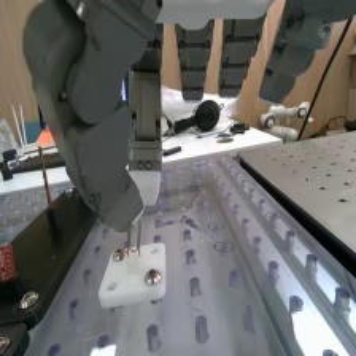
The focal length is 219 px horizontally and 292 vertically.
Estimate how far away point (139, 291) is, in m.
0.124
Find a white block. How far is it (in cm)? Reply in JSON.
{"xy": [132, 293], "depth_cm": 12.4}
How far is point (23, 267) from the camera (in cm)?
15.9
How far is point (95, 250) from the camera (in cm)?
17.7
